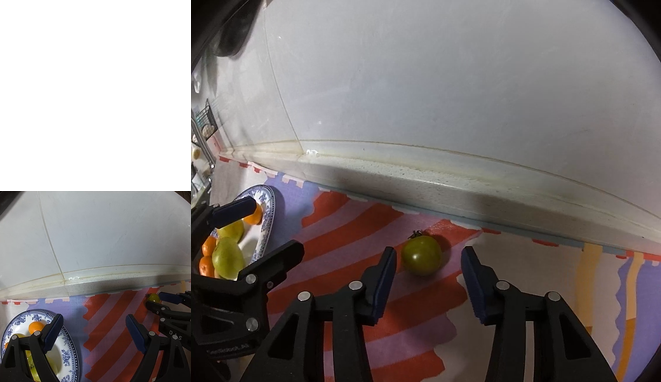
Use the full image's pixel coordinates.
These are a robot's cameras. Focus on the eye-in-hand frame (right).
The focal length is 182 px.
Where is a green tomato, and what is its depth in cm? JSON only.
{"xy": [422, 254], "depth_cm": 11.5}
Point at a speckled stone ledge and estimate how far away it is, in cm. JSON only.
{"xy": [426, 179], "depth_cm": 13.0}
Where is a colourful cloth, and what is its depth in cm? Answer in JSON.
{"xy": [373, 223], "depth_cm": 15.1}
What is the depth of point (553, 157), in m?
0.09
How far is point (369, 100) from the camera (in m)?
0.11
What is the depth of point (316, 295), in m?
0.11
